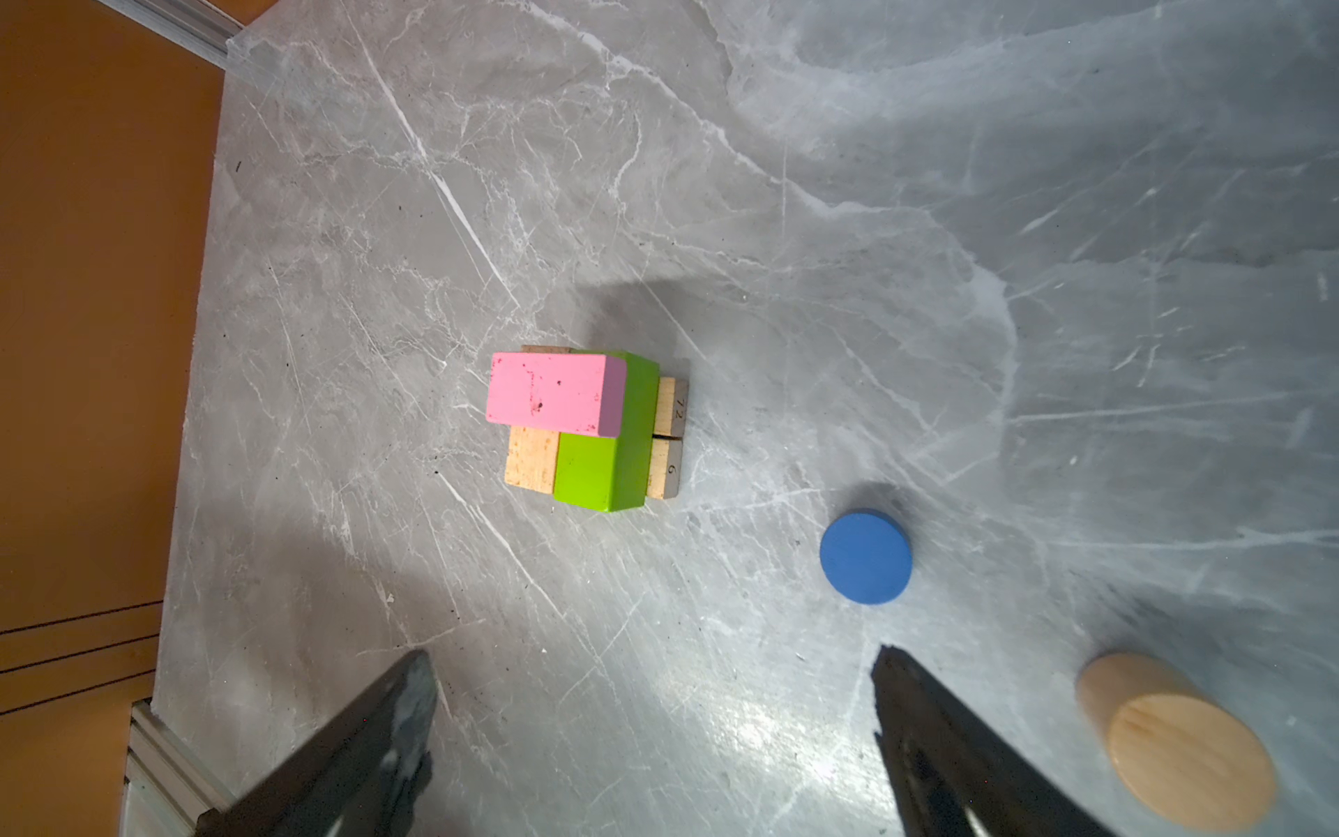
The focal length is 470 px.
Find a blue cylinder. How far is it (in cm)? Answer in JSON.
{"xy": [865, 556], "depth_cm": 16.5}
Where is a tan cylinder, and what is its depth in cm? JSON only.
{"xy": [1181, 747], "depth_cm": 11.6}
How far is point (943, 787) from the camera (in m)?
0.078
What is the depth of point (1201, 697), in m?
0.117
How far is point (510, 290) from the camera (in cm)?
28.4
